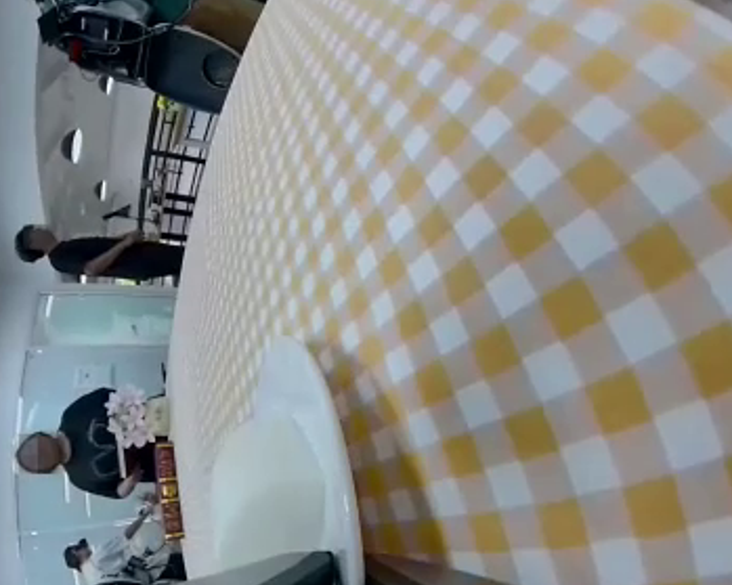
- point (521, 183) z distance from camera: 76 mm
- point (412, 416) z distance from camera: 91 mm
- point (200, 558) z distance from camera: 429 mm
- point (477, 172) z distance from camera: 88 mm
